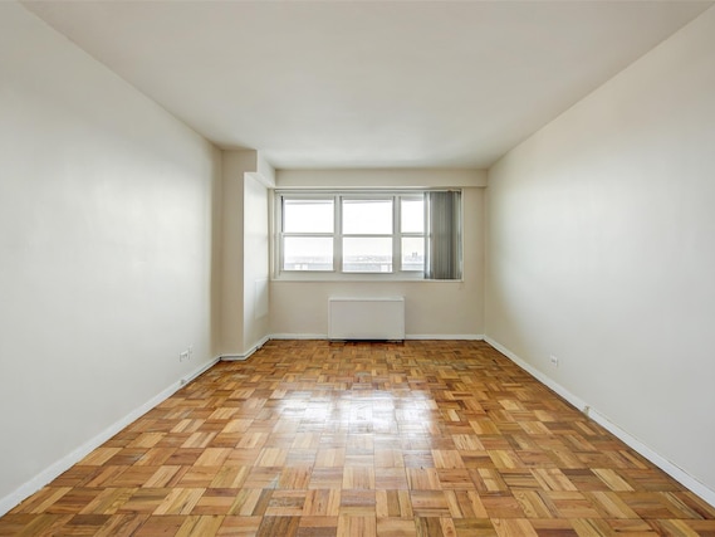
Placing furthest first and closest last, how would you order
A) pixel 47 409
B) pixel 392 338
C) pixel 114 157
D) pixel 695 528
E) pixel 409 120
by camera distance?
pixel 392 338 → pixel 409 120 → pixel 114 157 → pixel 47 409 → pixel 695 528

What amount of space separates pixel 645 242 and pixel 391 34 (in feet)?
6.50

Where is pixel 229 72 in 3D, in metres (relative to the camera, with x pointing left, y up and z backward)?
(0.88, 1.34, -2.73)

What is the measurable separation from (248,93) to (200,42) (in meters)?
0.75

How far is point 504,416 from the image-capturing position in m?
3.06

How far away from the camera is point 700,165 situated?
6.84 feet

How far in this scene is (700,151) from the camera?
209 cm

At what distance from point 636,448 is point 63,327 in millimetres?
3523

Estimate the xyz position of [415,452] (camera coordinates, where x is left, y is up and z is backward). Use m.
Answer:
(-0.36, -1.15, -2.50)

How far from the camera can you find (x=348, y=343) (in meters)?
5.72

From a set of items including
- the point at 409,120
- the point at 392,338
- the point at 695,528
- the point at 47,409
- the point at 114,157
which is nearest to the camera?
the point at 695,528

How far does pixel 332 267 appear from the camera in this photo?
6154 mm

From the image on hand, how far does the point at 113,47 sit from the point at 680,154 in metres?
3.35

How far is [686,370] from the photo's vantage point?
7.11ft

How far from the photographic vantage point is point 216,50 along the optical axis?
2440mm

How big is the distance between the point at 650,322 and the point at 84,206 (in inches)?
139

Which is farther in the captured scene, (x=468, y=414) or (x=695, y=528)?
(x=468, y=414)

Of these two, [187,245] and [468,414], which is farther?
[187,245]

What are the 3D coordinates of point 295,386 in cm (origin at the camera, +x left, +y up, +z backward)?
(59, -113, -380)

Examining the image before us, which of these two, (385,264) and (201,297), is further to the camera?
(385,264)

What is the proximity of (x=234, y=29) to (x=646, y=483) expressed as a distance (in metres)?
3.34

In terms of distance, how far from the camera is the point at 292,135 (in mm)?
4126

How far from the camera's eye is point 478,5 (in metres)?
2.00
